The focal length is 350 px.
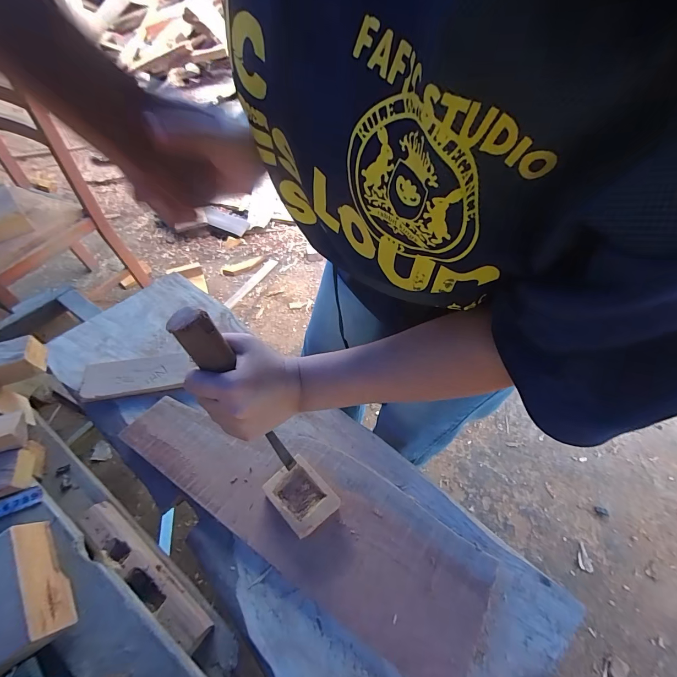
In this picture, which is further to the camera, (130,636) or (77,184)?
(77,184)

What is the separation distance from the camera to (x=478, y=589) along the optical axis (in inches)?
15.71

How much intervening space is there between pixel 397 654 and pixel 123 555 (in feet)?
1.125

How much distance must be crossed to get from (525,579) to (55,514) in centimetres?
57.2

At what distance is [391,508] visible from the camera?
0.448 metres

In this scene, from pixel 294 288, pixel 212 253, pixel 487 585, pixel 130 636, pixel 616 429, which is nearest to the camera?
pixel 616 429

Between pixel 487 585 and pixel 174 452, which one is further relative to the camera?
pixel 174 452

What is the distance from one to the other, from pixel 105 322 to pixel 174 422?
0.949 feet

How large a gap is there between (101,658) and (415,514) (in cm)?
35.7

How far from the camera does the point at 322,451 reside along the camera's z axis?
49.7cm

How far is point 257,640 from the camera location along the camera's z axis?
15.39 inches

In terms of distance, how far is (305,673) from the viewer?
0.375m

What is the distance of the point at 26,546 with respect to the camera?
355 mm

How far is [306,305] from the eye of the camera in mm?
1583

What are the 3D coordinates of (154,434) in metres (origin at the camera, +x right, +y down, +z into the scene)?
(-0.273, 0.143, 0.520)

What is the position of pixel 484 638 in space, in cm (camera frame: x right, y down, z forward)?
(16.4, 33.6, 38.6)

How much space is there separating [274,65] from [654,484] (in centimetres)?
157.3

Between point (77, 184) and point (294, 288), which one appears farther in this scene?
point (294, 288)

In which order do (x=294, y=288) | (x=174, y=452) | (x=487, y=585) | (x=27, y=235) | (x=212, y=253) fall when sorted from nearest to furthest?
(x=487, y=585) < (x=174, y=452) < (x=27, y=235) < (x=294, y=288) < (x=212, y=253)

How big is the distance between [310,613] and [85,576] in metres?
0.252

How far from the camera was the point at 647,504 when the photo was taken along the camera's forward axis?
3.584 feet

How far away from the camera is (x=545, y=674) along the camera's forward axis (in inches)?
14.45

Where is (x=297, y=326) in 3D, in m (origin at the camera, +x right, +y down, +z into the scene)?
(-0.176, -0.052, 1.507)
